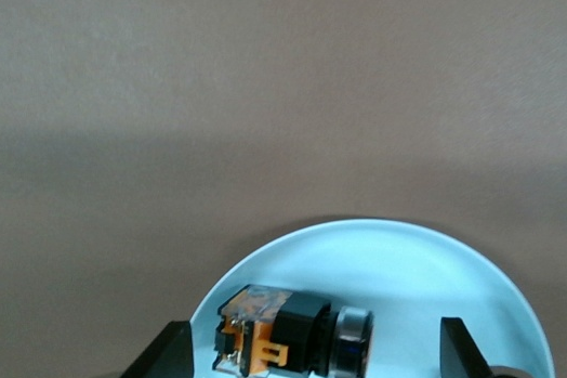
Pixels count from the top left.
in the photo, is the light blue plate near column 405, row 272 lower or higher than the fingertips higher
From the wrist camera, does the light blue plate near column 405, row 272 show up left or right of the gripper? right
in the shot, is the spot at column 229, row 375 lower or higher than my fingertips lower
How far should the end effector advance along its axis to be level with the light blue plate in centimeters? 4.6
